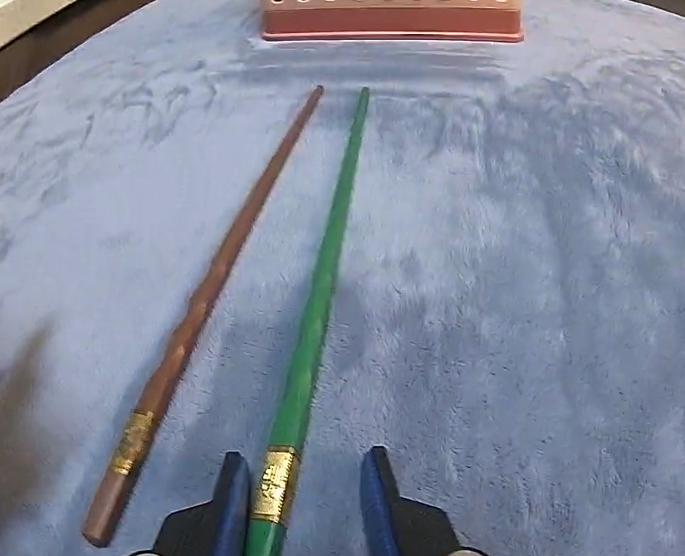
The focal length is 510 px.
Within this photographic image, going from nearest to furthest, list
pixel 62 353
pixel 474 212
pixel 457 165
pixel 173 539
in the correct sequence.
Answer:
pixel 173 539 → pixel 62 353 → pixel 474 212 → pixel 457 165

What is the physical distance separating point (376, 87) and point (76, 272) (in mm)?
177

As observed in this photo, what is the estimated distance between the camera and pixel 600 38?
32.8 cm

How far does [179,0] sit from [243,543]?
554mm

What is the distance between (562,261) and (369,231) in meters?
0.068

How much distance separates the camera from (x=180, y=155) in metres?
0.233

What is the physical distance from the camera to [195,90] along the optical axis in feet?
0.940

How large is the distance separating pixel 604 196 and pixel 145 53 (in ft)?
1.116

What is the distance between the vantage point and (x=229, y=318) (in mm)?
158

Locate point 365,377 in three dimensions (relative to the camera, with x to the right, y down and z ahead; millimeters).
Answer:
(6, 27, 139)

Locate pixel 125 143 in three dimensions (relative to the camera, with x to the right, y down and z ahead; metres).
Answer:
(-0.112, -0.074, 0.249)

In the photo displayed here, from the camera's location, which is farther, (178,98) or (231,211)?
(178,98)

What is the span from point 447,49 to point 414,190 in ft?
0.524

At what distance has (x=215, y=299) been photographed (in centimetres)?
16.3

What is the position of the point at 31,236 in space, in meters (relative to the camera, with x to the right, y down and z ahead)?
(-0.139, -0.023, 0.203)

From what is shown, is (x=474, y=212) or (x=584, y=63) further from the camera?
(x=584, y=63)

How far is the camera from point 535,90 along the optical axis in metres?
0.256

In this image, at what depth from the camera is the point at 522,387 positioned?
0.437 ft

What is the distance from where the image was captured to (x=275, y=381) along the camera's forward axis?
0.140 meters

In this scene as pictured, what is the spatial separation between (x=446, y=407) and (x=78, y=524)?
0.104 meters

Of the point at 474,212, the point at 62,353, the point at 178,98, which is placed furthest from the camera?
the point at 178,98

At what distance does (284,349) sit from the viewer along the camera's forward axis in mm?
148
